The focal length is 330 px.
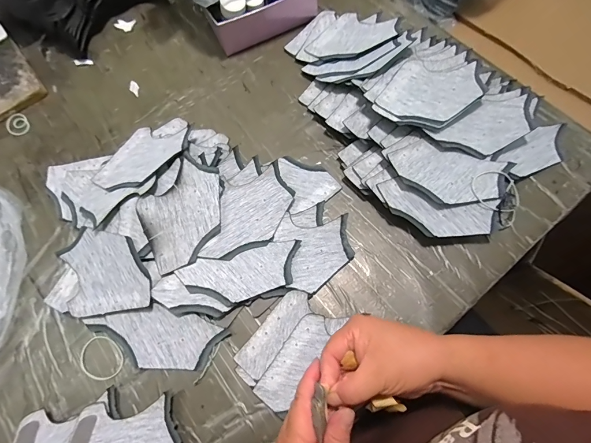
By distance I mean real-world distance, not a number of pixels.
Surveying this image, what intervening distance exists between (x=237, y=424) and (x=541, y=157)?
1.619 ft

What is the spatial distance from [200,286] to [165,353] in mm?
83

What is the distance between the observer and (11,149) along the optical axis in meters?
0.49

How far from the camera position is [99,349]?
0.38 m

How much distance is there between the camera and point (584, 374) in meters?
0.28

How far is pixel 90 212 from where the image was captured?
42.4 cm

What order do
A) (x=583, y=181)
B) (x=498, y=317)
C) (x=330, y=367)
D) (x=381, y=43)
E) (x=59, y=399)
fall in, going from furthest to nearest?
1. (x=498, y=317)
2. (x=381, y=43)
3. (x=583, y=181)
4. (x=59, y=399)
5. (x=330, y=367)

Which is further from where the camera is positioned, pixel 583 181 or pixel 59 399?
pixel 583 181

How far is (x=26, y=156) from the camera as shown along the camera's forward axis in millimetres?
482

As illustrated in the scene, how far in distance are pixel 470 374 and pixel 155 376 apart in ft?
1.05

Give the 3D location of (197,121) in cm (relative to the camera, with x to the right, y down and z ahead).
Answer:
(-14.7, -15.0, 49.4)

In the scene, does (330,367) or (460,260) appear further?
(460,260)

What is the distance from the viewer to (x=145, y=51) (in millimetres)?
545

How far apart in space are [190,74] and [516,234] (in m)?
0.51

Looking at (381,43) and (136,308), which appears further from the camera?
(381,43)

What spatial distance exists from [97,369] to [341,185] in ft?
1.21

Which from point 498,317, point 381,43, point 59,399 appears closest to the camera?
point 59,399

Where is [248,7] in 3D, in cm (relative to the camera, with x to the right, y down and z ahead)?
(-7.0, -31.6, 48.7)

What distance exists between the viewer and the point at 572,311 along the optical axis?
53.6cm

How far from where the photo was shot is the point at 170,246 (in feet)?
1.30

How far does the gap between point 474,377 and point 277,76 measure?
1.513 feet

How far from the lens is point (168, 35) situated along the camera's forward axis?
0.55 metres

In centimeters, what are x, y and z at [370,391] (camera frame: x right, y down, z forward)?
(6.2, 14.1, 27.6)
